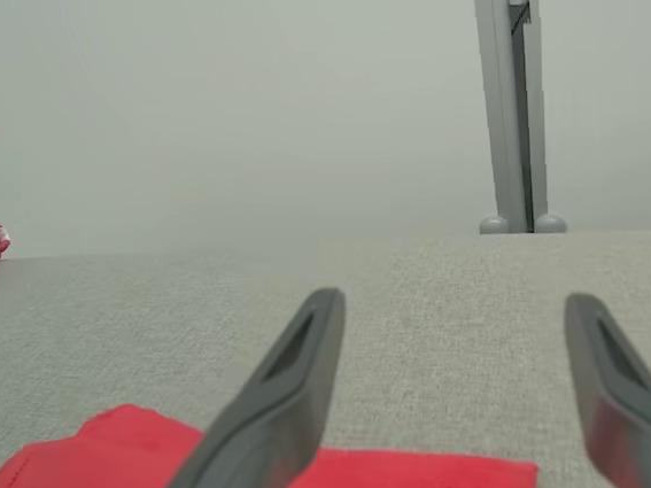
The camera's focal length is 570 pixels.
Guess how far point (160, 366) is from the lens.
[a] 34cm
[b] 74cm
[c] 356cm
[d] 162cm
[a] 34cm
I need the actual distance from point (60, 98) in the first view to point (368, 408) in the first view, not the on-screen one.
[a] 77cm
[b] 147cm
[a] 77cm
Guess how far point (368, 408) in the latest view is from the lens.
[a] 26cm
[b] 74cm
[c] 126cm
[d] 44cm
[a] 26cm
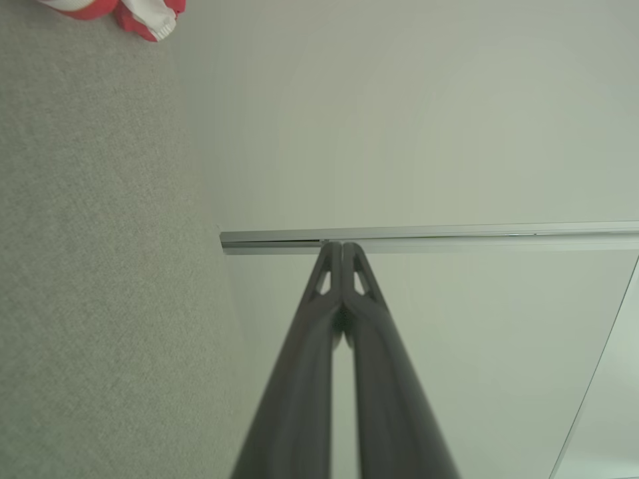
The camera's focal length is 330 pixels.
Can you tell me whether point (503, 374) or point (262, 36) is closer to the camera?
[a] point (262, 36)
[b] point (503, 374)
[a] point (262, 36)
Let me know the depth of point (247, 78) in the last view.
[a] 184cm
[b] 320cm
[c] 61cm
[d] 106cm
[c] 61cm
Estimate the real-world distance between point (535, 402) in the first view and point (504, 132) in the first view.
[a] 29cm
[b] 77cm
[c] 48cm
[c] 48cm
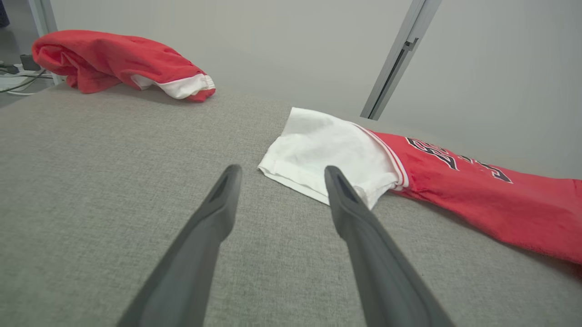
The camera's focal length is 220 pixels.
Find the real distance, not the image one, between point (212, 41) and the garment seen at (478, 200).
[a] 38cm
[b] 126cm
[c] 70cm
[c] 70cm
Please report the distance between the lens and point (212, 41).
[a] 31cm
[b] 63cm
[b] 63cm
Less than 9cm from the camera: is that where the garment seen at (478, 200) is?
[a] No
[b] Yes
[a] No
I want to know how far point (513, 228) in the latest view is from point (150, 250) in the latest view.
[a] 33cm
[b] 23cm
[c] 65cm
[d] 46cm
[a] 33cm
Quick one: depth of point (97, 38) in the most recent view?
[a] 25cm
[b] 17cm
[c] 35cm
[a] 25cm
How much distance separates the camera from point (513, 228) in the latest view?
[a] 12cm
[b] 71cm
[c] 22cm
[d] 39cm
[c] 22cm
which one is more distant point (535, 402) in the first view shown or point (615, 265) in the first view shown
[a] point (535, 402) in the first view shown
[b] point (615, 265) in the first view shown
[b] point (615, 265) in the first view shown
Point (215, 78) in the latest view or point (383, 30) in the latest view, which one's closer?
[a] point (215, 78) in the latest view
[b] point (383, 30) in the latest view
[b] point (383, 30) in the latest view
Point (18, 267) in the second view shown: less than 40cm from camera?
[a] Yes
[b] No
[a] Yes
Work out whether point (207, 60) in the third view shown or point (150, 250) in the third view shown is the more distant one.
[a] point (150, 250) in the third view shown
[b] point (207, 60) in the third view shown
[b] point (207, 60) in the third view shown
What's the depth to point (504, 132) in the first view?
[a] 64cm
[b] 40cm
[a] 64cm
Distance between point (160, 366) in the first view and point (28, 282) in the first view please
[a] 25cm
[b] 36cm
[a] 25cm
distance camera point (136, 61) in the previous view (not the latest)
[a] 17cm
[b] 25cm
[b] 25cm
